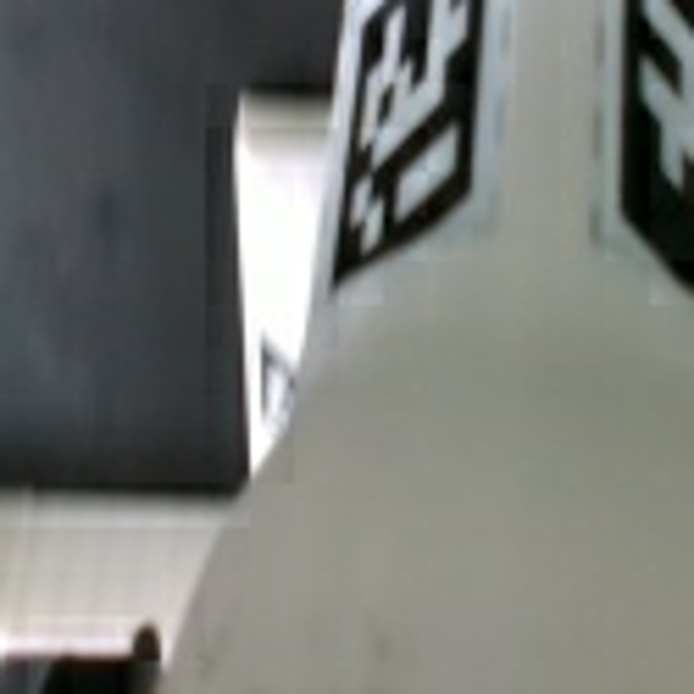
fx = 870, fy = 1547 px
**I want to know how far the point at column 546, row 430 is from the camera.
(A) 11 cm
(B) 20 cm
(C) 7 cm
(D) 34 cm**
C

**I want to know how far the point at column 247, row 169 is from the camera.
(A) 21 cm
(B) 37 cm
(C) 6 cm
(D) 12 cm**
A

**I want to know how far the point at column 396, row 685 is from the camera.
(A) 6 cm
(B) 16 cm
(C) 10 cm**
A

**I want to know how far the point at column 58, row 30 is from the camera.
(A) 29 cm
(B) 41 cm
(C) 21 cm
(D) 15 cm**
C

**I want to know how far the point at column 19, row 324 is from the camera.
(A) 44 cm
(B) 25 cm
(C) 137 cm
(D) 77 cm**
B

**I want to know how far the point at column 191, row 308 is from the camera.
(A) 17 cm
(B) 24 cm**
B

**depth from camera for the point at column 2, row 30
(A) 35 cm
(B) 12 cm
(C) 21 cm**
C

